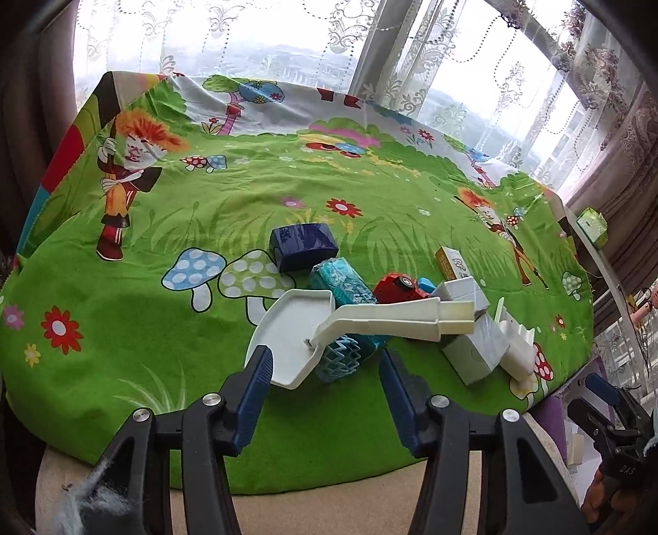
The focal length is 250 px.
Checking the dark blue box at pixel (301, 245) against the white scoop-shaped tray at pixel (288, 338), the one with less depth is the white scoop-shaped tray.
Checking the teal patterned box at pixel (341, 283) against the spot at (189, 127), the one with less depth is the teal patterned box at pixel (341, 283).
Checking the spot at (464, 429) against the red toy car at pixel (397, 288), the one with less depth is the spot at (464, 429).
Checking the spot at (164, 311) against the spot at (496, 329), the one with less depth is the spot at (164, 311).
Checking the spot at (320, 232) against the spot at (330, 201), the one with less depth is the spot at (320, 232).
